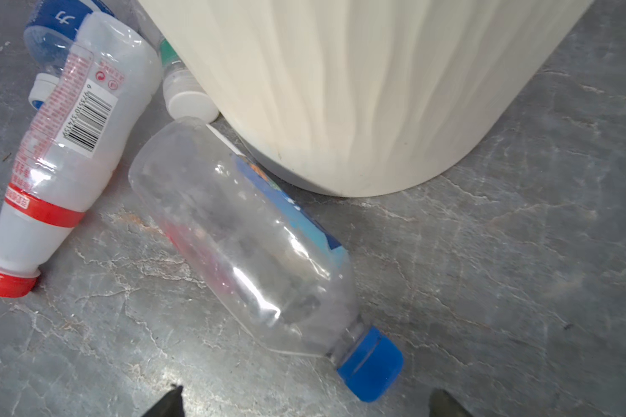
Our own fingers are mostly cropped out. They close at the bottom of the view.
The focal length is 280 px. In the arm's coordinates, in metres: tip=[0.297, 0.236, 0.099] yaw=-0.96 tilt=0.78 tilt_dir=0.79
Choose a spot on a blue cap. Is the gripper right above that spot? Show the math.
Blue cap: pixel (372, 364)
Going straight down, the gripper lands at: (327, 374)
Error right in the picture ≈ 0.026 m
Error up in the picture ≈ 0.009 m
Picture right, in the arm's axes = (cos(yaw), sin(yaw)) = (cos(-0.96), sin(-0.96)) = (0.574, -0.819)
Picture up, in the arm's axes = (-sin(yaw), cos(yaw)) = (0.819, 0.574)
Move = error right · picture right + error up · picture up = 0.026 · (0.574, -0.819) + 0.009 · (0.819, 0.574) = (0.022, -0.016) m
Goal = tip + move = (0.297, 0.236) + (0.022, -0.016) = (0.319, 0.220) m
Length of the move = √(0.022² + (-0.016)²) = 0.027 m
Lined up (within 0.02 m)? 0.027 ≥ 0.02, so no
